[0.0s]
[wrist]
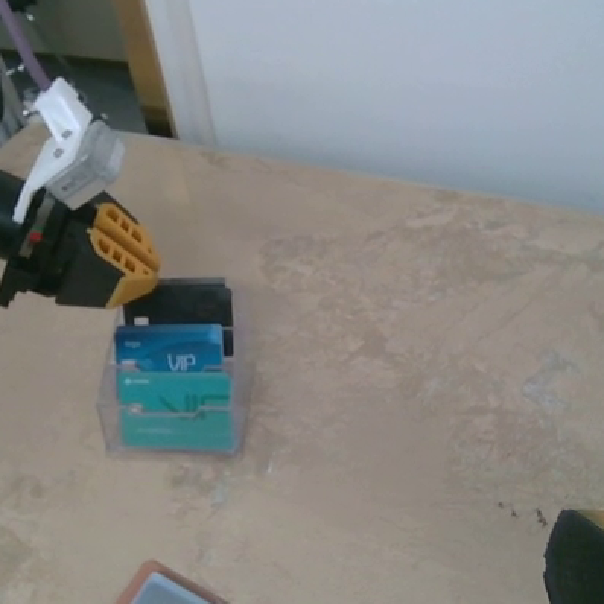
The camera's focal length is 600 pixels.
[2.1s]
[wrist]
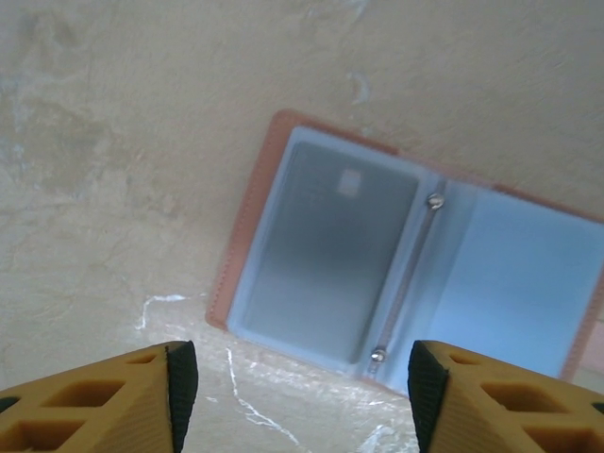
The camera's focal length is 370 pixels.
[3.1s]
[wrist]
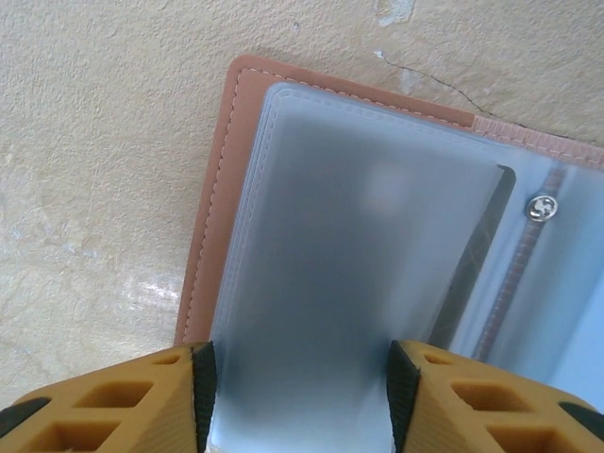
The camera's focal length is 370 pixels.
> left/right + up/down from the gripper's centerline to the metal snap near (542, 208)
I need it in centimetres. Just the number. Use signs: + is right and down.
5.6, -3.7
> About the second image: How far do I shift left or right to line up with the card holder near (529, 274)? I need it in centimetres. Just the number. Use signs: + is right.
9.5
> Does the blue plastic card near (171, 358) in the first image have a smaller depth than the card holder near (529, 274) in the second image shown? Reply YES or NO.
NO
